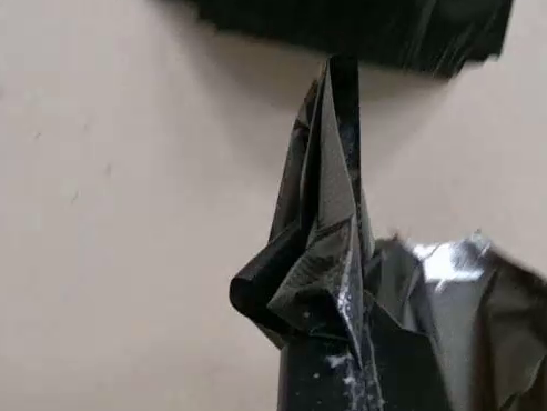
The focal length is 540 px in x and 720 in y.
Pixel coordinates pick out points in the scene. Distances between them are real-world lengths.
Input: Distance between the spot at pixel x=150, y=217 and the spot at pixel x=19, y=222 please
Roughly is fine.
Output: Just about 10 cm.
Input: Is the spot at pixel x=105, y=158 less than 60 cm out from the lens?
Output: Yes.
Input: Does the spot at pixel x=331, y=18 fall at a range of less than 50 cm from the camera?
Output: Yes.
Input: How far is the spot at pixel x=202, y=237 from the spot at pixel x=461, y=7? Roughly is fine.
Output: Around 26 cm, point to point.
